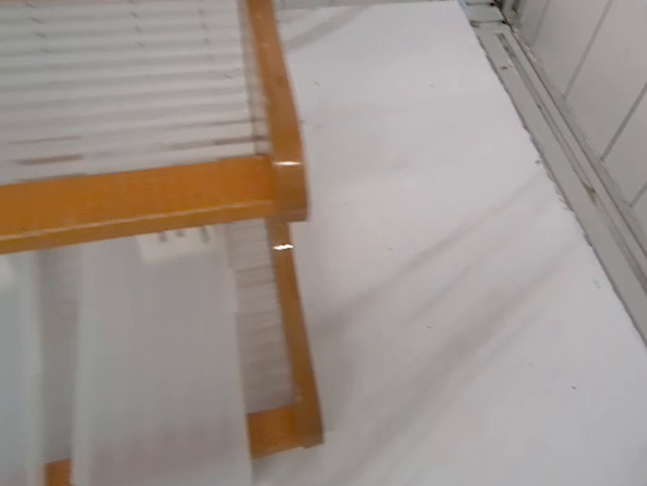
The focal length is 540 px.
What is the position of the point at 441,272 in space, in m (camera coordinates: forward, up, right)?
(0.357, -0.019, 0.082)

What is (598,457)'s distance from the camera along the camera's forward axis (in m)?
0.293

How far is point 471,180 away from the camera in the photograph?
405 mm

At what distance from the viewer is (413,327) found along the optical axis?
335 millimetres

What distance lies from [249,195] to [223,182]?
10 mm

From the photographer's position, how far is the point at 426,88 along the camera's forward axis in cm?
46.8

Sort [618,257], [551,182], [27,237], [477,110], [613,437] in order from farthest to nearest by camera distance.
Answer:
1. [477,110]
2. [551,182]
3. [618,257]
4. [613,437]
5. [27,237]

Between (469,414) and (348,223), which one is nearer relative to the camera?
(469,414)

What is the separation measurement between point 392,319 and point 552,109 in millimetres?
273

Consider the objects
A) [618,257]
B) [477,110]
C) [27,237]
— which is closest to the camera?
[27,237]

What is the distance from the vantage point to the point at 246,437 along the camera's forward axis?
28.6cm

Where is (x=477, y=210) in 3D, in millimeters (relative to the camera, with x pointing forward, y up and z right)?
(388, 23, 117)

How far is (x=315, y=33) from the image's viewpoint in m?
0.508

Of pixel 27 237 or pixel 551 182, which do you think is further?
pixel 551 182

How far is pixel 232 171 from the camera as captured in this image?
199 millimetres

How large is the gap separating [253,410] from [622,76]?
382mm

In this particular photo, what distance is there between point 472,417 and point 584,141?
11.15 inches

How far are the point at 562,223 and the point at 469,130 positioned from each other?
0.109m

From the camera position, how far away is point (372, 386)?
12.47 inches

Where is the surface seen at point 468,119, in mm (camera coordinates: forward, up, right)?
(446, 99, 127)

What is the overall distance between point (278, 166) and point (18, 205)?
8.2cm

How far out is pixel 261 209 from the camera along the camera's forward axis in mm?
196

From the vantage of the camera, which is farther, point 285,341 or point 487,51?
point 487,51
